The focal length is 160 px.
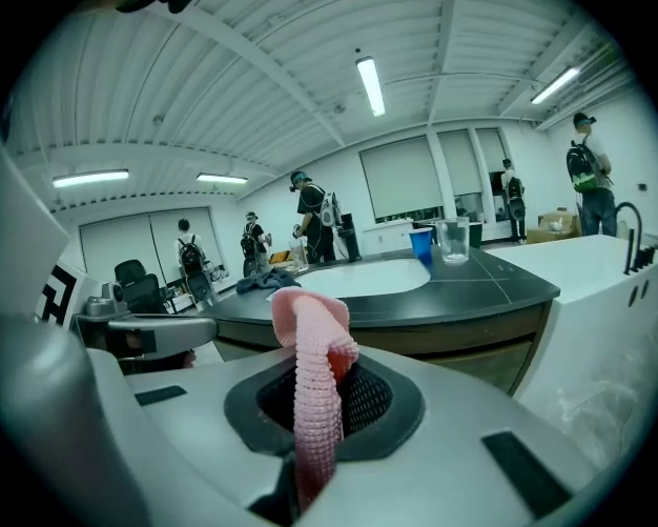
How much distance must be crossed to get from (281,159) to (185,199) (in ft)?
8.716

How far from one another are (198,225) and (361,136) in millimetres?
4583

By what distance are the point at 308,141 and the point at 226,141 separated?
1644 millimetres

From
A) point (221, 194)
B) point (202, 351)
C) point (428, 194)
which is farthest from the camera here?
point (221, 194)

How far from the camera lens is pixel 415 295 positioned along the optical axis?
254mm

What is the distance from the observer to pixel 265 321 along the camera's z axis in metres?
0.287

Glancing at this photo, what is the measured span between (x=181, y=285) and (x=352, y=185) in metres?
4.805

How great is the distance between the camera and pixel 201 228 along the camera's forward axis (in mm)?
3572

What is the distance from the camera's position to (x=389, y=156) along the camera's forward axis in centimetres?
307.9

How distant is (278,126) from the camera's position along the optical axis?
2.182 meters

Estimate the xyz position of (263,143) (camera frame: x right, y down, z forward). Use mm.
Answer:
(-1258, -2317, 2529)

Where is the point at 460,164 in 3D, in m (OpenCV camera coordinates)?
(2.848, -2.138, 2.547)

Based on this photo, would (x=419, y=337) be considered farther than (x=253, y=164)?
No

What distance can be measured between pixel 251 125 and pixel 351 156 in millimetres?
2230

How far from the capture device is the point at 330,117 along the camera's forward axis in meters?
2.251

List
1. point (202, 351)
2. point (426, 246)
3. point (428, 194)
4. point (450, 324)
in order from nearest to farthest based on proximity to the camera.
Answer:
point (450, 324) → point (426, 246) → point (202, 351) → point (428, 194)

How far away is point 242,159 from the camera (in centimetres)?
277.9

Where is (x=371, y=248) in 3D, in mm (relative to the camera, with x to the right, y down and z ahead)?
(877, -304, 3223)

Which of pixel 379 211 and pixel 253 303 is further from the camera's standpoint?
pixel 379 211

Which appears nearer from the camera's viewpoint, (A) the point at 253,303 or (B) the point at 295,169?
(A) the point at 253,303

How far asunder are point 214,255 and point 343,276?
4.689 m

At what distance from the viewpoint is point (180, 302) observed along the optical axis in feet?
9.247

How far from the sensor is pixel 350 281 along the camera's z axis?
0.431 m
